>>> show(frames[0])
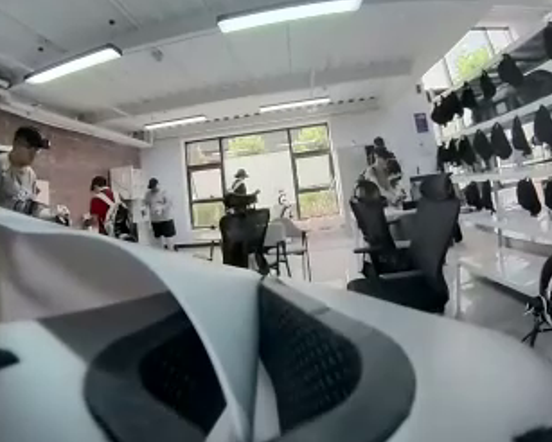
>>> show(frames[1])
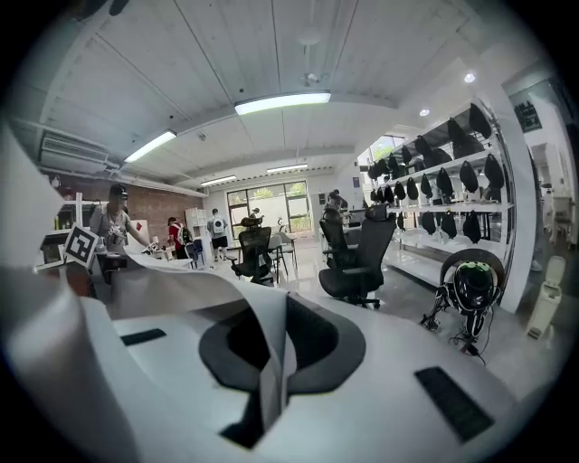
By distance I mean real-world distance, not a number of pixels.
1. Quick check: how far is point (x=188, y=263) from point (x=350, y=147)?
4.34 m
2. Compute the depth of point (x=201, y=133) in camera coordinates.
1.97 m
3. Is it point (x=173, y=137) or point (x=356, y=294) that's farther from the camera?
point (x=173, y=137)
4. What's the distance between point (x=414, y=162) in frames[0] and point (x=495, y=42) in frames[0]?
4.39 m
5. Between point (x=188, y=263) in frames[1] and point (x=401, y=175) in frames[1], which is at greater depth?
point (x=401, y=175) in frames[1]
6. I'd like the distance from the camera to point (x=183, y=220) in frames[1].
4.13 m
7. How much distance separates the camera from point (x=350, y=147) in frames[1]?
3.29 m
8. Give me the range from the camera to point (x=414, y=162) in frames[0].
5.16 m
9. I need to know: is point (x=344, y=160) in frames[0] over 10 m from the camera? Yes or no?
no
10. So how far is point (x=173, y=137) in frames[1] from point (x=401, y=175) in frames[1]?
3.33 m
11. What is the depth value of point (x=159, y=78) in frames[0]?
3.16 m
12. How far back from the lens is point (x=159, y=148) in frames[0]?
5.13 m
